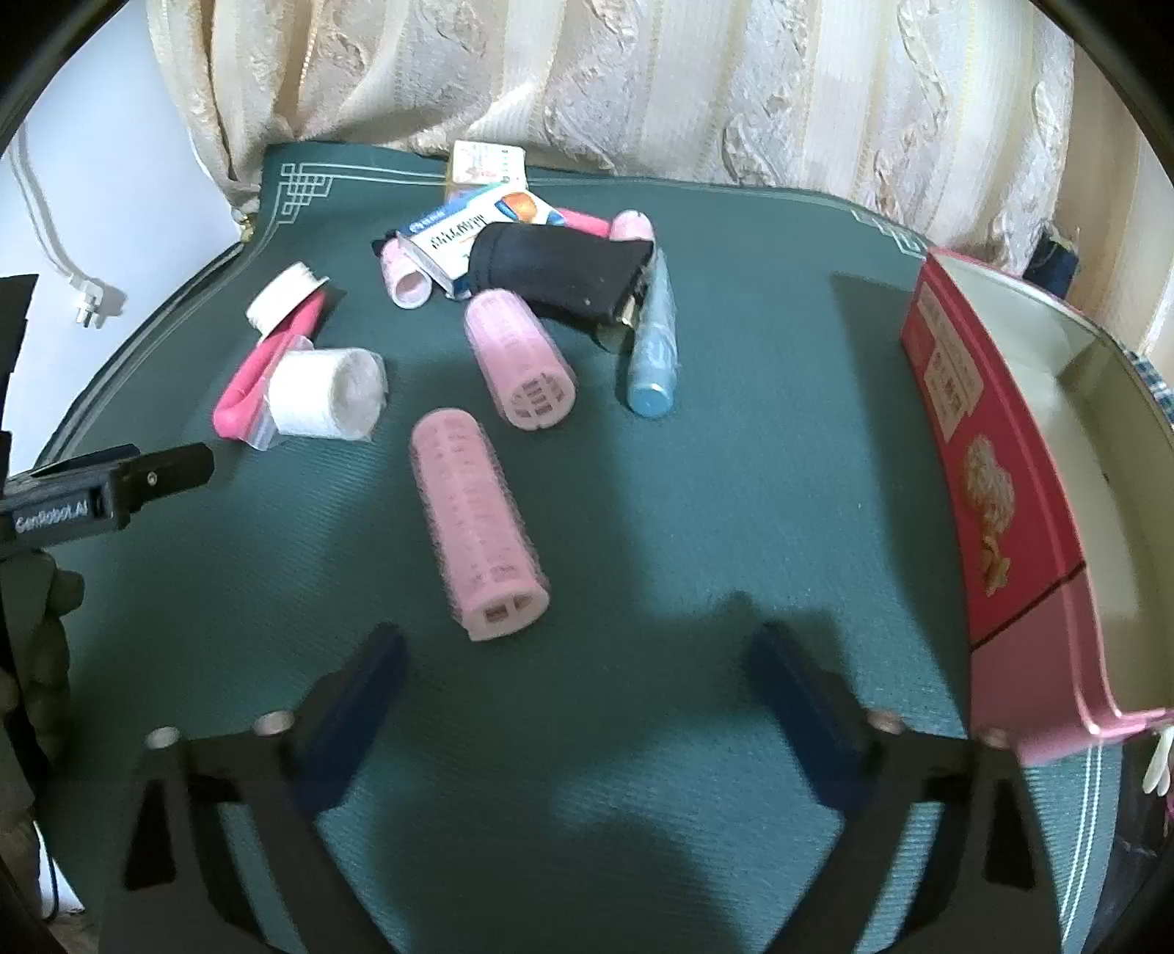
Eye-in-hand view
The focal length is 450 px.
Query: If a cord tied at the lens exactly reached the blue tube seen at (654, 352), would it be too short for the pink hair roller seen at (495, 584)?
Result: no
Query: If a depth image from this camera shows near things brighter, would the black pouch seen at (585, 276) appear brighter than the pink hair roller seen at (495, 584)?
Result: no
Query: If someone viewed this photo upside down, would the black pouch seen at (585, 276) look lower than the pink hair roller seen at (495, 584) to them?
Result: yes
